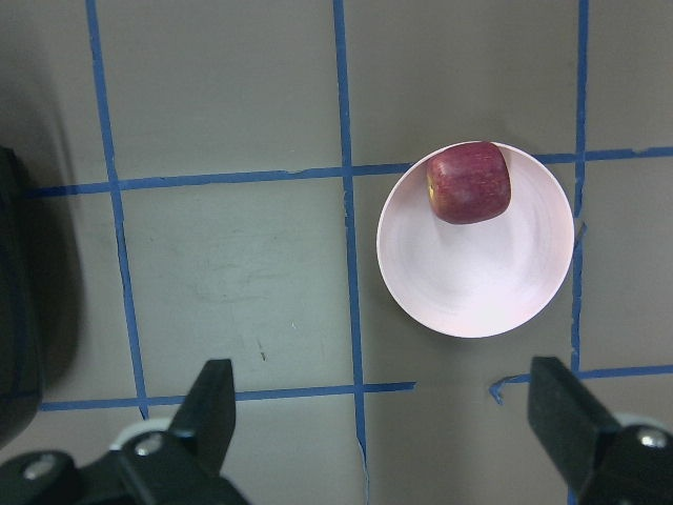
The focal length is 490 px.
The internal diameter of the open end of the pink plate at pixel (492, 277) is 7.3 in.
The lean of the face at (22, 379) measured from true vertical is 16°.
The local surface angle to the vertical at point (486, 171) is 73°.
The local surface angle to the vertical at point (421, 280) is 74°.
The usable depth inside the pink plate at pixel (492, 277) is 0.9 in.
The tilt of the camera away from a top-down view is 10°.
